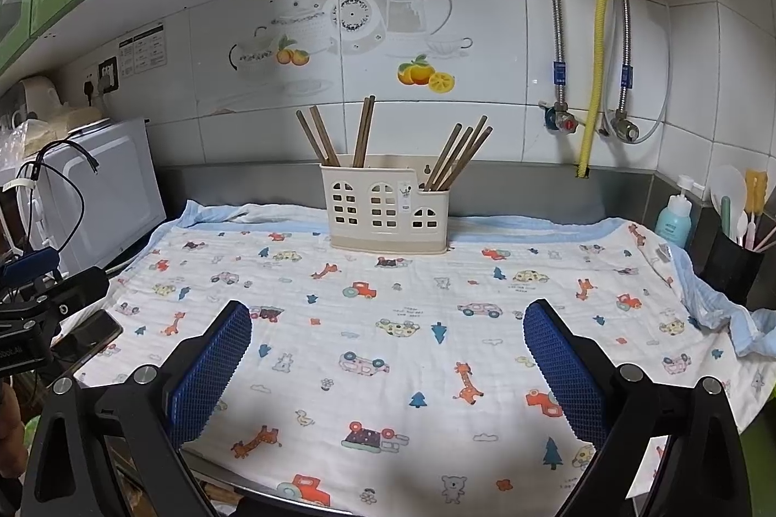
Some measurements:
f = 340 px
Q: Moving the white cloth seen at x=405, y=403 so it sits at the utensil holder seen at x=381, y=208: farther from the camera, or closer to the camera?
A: farther
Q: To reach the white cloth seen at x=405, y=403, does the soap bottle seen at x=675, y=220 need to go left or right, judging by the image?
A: left
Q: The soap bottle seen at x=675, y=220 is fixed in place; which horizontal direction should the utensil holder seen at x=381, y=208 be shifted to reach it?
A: right
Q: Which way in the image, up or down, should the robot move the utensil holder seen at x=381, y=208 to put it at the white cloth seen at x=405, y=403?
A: down
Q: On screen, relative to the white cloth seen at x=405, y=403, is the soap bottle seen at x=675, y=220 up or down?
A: up
